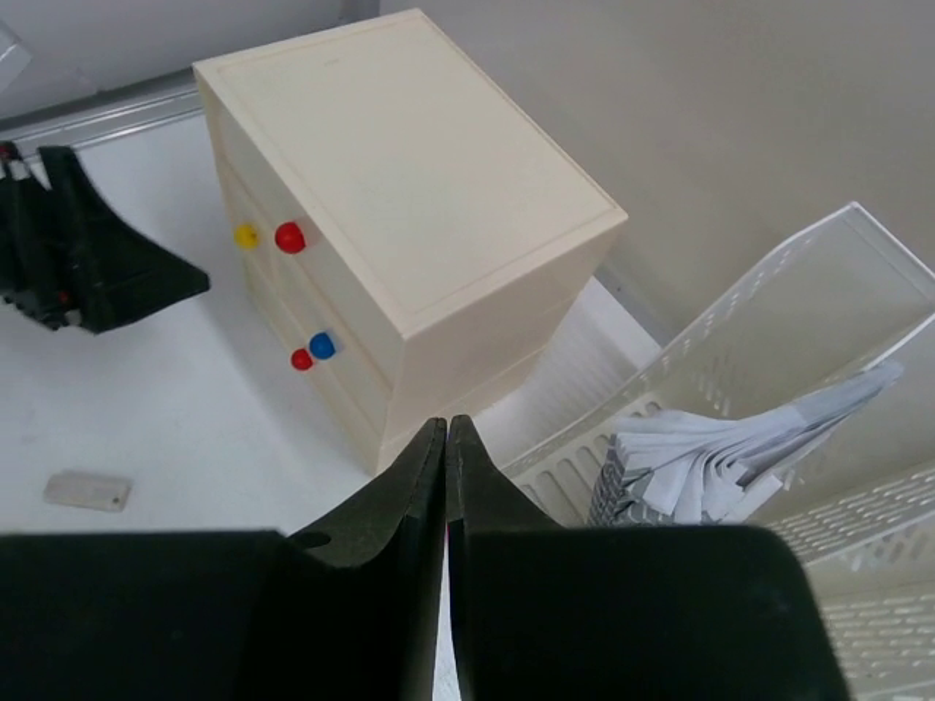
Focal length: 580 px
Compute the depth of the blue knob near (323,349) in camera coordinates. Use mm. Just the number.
401
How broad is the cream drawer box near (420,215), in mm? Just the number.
235
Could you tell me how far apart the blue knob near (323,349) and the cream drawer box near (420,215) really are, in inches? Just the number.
5.2
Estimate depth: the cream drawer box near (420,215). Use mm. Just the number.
323
